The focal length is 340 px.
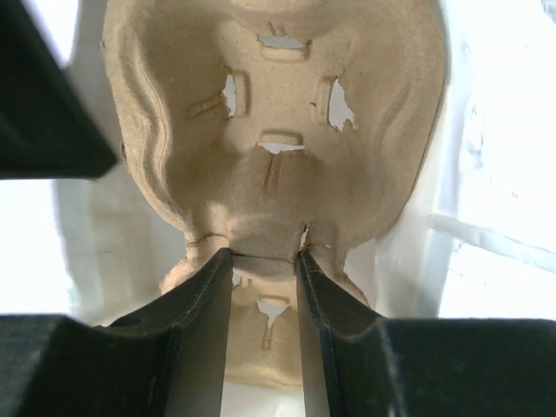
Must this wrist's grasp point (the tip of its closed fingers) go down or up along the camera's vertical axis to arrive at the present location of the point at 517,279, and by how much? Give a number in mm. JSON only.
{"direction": "down", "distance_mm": 45}

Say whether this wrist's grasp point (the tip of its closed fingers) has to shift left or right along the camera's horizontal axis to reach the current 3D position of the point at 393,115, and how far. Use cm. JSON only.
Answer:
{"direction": "right", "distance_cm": 4.3}

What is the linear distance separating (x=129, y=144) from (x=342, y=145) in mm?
82

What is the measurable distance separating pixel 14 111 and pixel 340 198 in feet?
0.386

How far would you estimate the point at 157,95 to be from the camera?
0.371 feet

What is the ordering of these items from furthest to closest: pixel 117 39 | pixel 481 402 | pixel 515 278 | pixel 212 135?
1. pixel 515 278
2. pixel 212 135
3. pixel 117 39
4. pixel 481 402

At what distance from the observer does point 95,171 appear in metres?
0.140

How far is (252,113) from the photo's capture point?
14.3cm

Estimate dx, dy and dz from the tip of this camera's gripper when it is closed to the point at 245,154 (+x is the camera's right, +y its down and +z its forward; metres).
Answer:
(-0.009, -0.045, 0.001)

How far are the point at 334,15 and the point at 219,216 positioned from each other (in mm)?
87

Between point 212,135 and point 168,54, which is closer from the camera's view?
point 168,54

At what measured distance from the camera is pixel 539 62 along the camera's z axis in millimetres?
283

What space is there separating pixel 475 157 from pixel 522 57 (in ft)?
0.295

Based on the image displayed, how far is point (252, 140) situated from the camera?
0.149 meters

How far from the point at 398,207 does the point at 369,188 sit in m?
0.012

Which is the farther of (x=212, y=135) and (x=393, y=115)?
(x=212, y=135)

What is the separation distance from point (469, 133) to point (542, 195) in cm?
8.3

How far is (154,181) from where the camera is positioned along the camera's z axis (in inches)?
5.07

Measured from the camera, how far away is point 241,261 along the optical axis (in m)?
0.144

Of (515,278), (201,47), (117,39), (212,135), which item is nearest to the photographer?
(117,39)

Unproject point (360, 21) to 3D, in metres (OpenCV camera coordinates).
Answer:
(0.025, -0.059, 0.104)

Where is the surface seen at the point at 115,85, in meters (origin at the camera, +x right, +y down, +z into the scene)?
(-0.052, -0.040, 0.106)

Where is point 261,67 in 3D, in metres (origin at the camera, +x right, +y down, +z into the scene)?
(-0.007, -0.056, 0.131)

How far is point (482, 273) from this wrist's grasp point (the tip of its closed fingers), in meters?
0.286

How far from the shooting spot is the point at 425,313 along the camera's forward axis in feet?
1.136

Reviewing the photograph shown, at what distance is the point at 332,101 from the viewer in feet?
0.451
